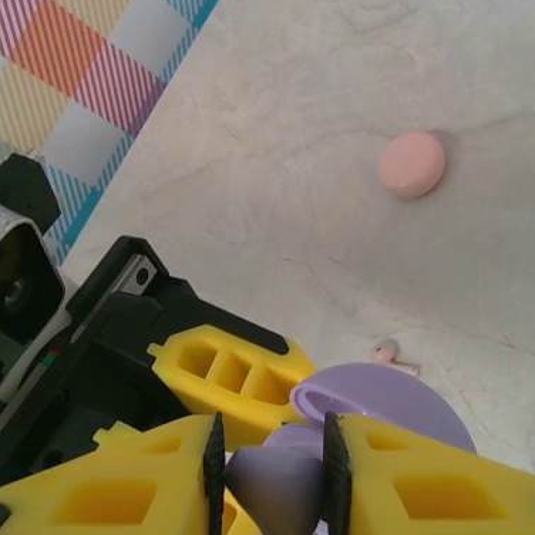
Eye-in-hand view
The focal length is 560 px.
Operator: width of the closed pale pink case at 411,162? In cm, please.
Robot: 4.9 centimetres or so.
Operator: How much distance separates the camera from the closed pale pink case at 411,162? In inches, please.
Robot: 15.3 inches or so.
